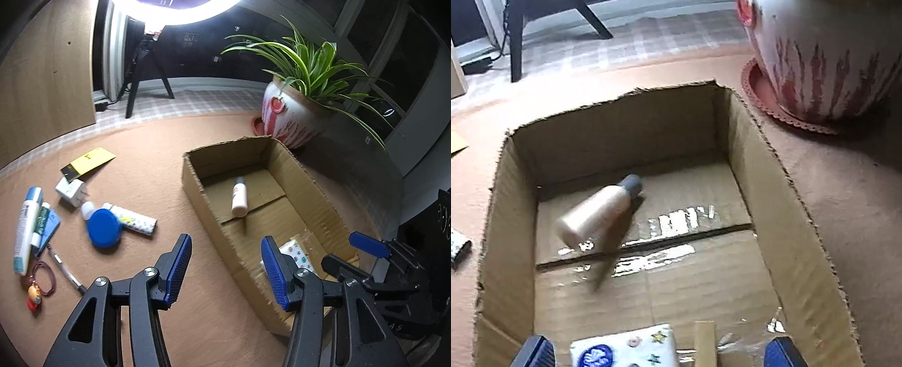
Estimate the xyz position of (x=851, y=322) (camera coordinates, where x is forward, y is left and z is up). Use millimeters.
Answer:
(145, -77, -58)

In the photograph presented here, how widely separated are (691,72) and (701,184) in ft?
0.588

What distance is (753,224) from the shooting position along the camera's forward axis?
0.844 feet

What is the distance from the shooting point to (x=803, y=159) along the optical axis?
11.98 inches

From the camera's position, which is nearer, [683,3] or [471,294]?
[471,294]

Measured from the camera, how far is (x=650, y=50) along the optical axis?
1.541 ft

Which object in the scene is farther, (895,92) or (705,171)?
(895,92)

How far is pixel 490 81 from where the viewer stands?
479 mm

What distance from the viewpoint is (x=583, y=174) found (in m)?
0.303

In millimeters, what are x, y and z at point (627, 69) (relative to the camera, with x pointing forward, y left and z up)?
(433, 56, 136)

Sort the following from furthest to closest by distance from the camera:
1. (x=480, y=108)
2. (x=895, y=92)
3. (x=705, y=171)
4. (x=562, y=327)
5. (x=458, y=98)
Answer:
(x=458, y=98) → (x=480, y=108) → (x=895, y=92) → (x=705, y=171) → (x=562, y=327)

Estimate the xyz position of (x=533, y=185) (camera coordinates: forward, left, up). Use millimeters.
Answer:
(291, 114, 0)

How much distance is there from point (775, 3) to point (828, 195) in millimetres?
150

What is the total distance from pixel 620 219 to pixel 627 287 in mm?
54

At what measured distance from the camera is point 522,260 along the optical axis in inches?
9.26

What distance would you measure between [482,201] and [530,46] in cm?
33.1

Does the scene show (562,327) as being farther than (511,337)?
Yes

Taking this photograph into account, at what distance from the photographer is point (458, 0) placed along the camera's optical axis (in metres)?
0.489

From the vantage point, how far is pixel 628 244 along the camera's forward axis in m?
0.255

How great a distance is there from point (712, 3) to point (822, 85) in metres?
0.364

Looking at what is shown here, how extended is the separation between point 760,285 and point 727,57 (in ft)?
0.974

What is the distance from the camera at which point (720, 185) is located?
0.928ft

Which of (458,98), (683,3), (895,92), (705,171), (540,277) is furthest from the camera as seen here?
(683,3)
